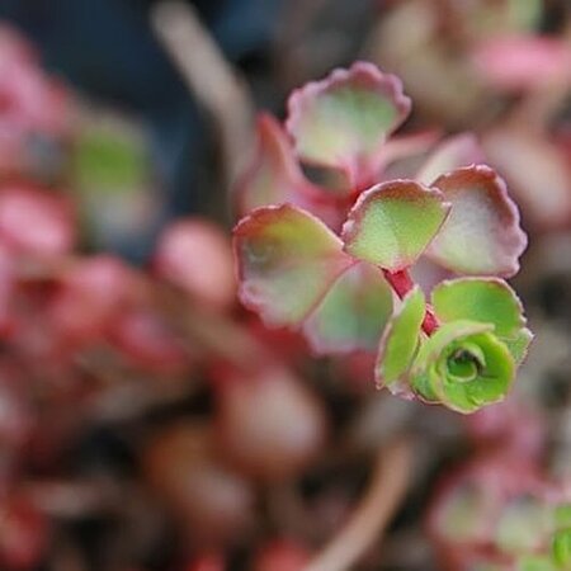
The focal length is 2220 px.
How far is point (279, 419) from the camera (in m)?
0.34
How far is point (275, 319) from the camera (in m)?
0.24
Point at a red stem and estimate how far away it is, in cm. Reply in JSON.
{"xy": [404, 288], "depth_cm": 22.7}
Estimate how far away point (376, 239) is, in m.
0.22
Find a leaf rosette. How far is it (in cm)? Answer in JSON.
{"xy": [382, 240], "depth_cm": 22.1}
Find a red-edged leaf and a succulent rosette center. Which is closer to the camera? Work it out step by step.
Red-edged leaf: pixel (347, 119), depth: about 25.2 cm
Succulent rosette center: pixel (463, 367), depth: about 21.6 cm
Comparison: 21.6 < 25.2
Answer: succulent rosette center
